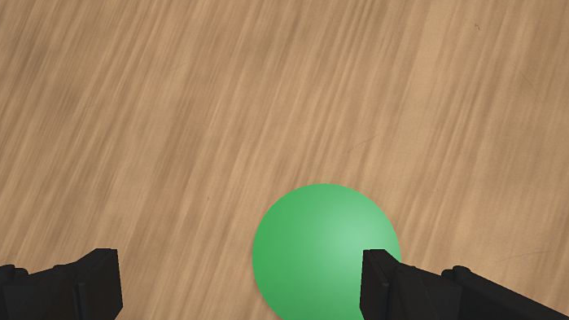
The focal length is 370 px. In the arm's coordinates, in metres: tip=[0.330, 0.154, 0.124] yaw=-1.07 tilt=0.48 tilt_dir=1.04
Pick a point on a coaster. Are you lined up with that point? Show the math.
Coaster: at (319, 256)
Going straight down, the gripper lands at: (297, 260)
Offset right in the picture ≈ 0.013 m
Offset up in the picture ≈ 0.003 m
Picture right, in the arm's axes = (cos(yaw), sin(yaw)) = (cos(-1.07), sin(-1.07)) = (0.480, -0.877)
Picture up, in the arm's axes = (-sin(yaw), cos(yaw)) = (0.877, 0.480)
Move = offset right · picture right + offset up · picture up = 0.013 · (0.480, -0.877) + 0.003 · (0.877, 0.480) = (0.009, -0.010) m
Target = tip + move = (0.330, 0.154) + (0.009, -0.010) = (0.339, 0.144) m
Length of the move = √(0.009² + (-0.010)²) = 0.013 m
Lined up (within 0.02 m)? 0.013 < 0.02, so yes
